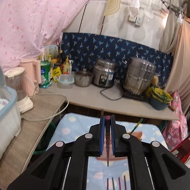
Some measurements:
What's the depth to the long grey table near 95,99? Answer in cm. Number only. 74.6
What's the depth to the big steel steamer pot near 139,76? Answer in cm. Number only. 78.8
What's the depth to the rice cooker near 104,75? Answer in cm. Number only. 87.4
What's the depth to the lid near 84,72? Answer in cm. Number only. 86.0
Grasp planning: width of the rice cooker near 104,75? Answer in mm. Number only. 211
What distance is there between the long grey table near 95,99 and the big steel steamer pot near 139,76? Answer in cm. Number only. 42.0
